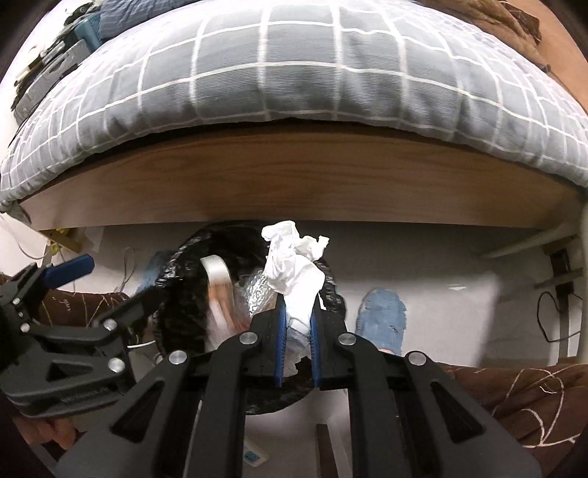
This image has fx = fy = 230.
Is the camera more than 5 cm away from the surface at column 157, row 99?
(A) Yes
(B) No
(A) Yes
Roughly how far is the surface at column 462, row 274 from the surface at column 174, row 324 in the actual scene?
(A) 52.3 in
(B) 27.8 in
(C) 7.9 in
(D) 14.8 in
(B) 27.8 in
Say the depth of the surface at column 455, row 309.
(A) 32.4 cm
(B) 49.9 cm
(B) 49.9 cm
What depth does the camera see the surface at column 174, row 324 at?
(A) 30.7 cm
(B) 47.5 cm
(A) 30.7 cm
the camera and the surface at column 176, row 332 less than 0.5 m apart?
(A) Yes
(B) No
(A) Yes
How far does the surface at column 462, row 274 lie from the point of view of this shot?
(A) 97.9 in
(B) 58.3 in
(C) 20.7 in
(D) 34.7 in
(C) 20.7 in
